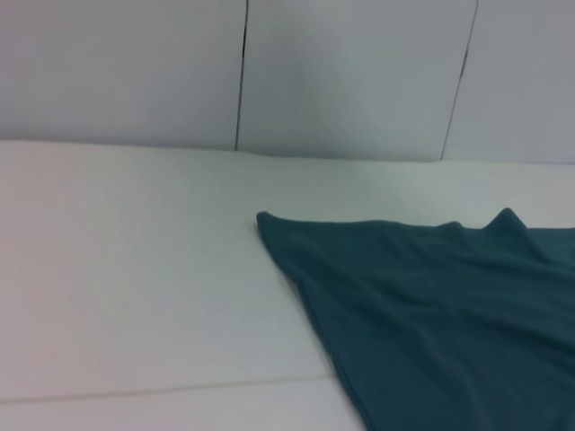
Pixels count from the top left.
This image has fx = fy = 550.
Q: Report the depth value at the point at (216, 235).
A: 61.2 cm
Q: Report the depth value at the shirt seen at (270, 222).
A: 62.9 cm
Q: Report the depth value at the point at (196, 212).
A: 66.5 cm
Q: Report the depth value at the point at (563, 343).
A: 46.3 cm
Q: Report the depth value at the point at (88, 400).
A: 35.3 cm
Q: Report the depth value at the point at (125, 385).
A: 37.1 cm
